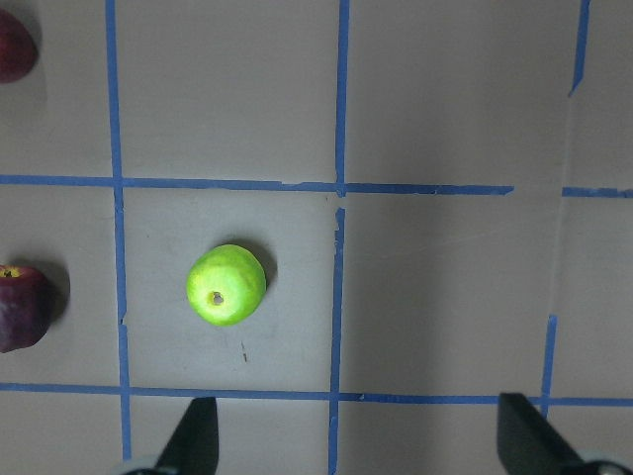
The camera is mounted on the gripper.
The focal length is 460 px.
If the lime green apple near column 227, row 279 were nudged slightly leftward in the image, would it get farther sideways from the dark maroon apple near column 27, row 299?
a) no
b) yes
a) no
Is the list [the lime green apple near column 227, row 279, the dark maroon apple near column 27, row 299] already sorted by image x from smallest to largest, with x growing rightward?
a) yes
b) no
b) no
